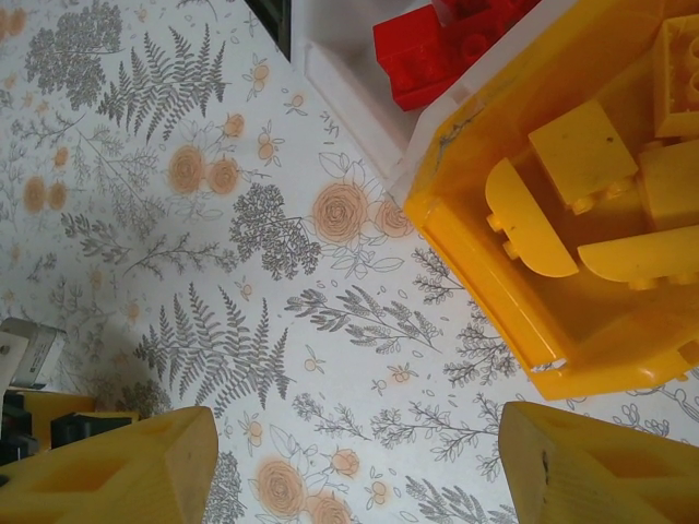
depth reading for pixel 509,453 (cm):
9
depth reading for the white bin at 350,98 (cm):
24
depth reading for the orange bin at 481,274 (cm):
20
